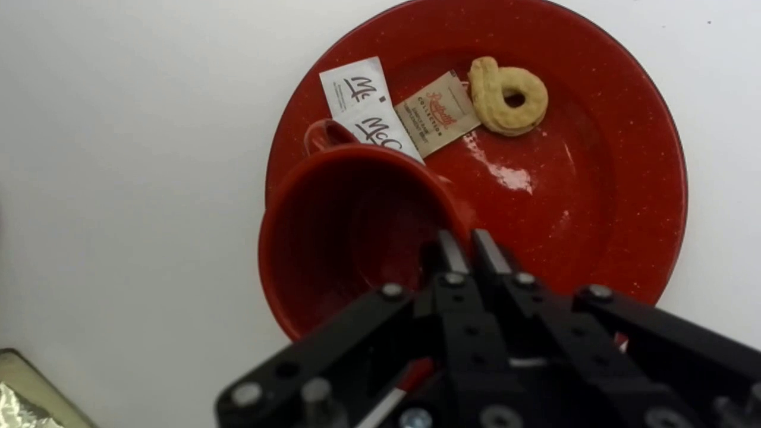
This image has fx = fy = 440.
Prompt: Planning a pinch grasp on the brown packet: how wide is it?
Options: 4.7 cm | 20.7 cm | 9.8 cm
Response: 4.7 cm

Prompt: Estimate, in the real 3D scene, the distance from the white packets seen at [377, 122] to the brown packet seen at [438, 112].
Options: 1.6 cm | 2.5 cm | 1.0 cm | 4.1 cm
Response: 4.1 cm

Prompt: I want to know how far the white packets is from the camera.
Options: 29.3 cm | 125.4 cm | 14.2 cm | 60.6 cm
Response: 29.3 cm

Prompt: Let me know the depth of the brown packet.
Options: 10.0 cm | 5.9 cm | 29.4 cm | 17.2 cm
Response: 29.4 cm

